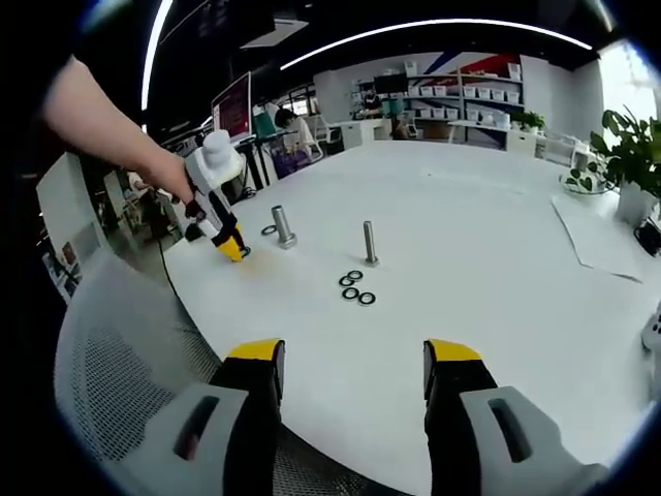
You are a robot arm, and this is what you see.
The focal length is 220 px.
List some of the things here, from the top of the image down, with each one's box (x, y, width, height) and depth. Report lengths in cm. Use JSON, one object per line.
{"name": "computer monitor", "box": [212, 72, 40, 71], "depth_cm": 64.3}
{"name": "silver metal bolt", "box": [272, 206, 25, 43], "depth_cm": 35.0}
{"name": "silver metal bolt", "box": [364, 221, 15, 46], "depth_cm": 27.9}
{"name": "black rubber ring", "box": [342, 287, 17, 14], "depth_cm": 24.6}

